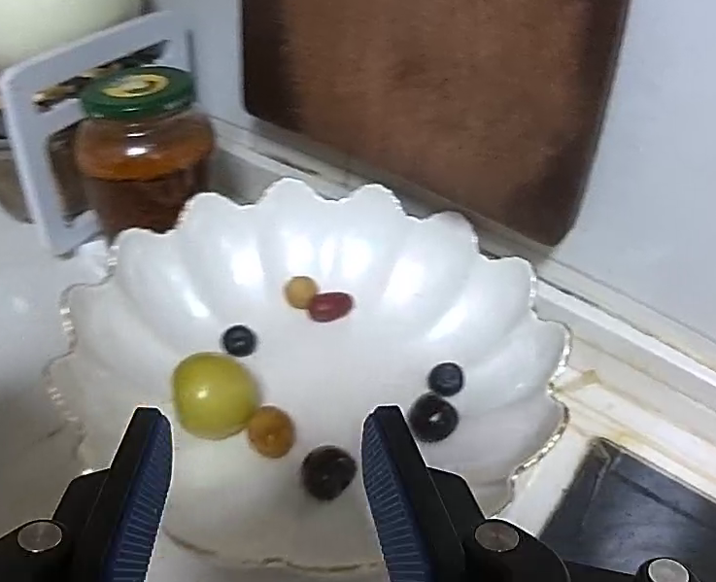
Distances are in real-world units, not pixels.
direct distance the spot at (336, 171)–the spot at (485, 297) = 17 cm
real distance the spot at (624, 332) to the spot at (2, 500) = 40 cm
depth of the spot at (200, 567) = 28 cm
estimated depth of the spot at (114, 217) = 40 cm
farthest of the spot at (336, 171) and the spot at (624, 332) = The spot at (336, 171)
